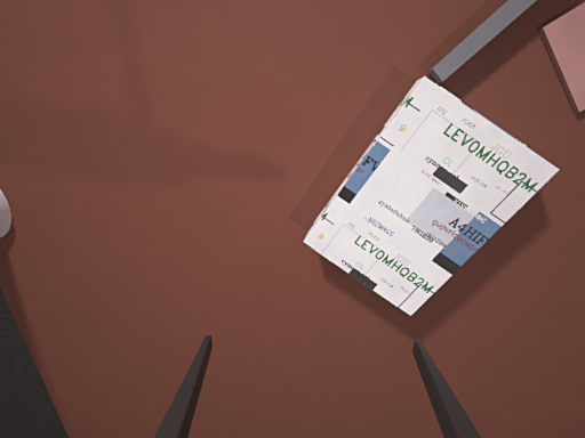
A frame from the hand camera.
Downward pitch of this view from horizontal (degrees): 68 deg
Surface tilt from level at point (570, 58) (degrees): 0 deg
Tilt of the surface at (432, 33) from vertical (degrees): 90 deg
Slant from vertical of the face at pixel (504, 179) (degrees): 90 deg
